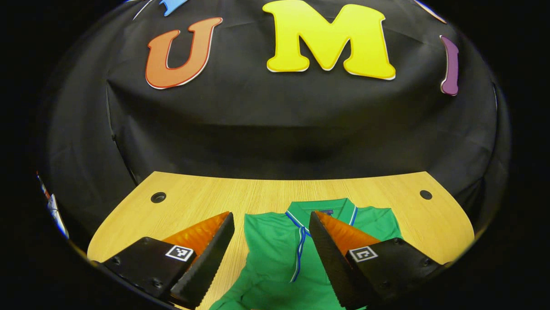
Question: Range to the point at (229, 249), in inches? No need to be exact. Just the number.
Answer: 9

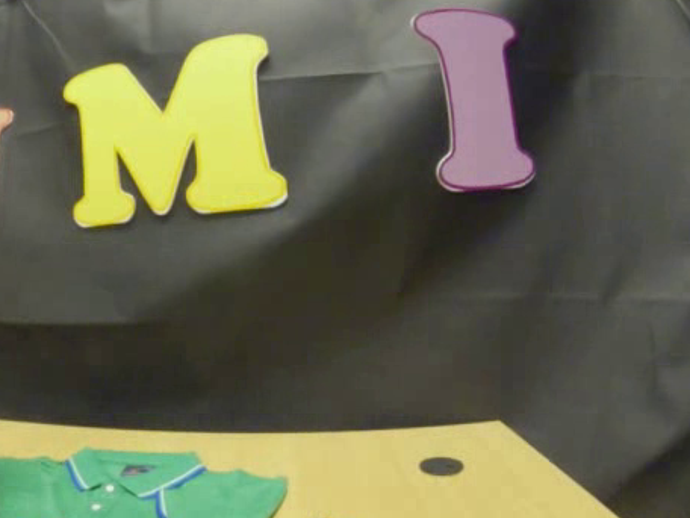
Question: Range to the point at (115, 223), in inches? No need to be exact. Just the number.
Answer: 26

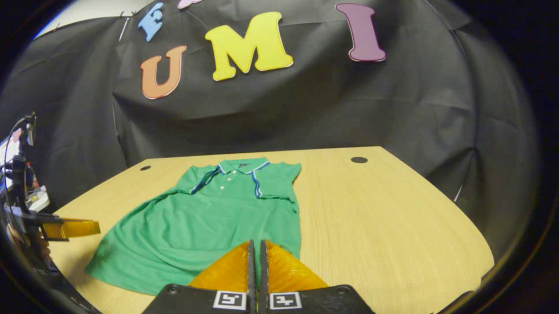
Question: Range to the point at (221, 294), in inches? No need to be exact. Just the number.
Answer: 2

